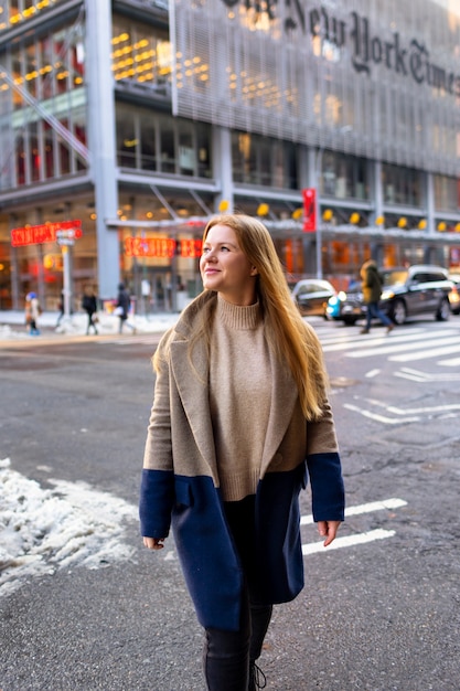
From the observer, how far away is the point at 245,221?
7.45 feet

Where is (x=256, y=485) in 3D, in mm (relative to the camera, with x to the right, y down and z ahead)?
(91, 481, 2252)

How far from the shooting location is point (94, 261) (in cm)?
3356

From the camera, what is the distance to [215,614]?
6.97 feet

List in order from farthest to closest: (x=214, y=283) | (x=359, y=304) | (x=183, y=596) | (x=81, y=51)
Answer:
1. (x=81, y=51)
2. (x=359, y=304)
3. (x=183, y=596)
4. (x=214, y=283)

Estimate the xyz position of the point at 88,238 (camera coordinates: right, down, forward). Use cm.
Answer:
(-731, -551, 3384)

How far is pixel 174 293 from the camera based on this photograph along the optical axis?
35.6m

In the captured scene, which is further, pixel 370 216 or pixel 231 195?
pixel 370 216

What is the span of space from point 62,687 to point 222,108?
35.7m

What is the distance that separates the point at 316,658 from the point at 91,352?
47.5 ft

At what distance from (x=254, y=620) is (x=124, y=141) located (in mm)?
33458

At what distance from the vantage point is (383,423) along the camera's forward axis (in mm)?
7508

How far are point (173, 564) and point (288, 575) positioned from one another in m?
1.72

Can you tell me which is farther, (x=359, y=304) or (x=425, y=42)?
(x=425, y=42)

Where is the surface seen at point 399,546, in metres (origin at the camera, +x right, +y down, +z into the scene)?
(1.04, 1.23, 4.00)

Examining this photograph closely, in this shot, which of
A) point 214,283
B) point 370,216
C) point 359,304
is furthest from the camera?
point 370,216

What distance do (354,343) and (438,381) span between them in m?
5.33

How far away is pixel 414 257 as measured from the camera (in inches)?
2025

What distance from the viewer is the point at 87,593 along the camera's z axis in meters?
3.47

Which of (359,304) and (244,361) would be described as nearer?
(244,361)

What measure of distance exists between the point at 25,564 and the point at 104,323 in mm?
22765

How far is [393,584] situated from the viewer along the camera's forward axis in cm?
352

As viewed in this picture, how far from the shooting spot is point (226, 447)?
2.24 metres
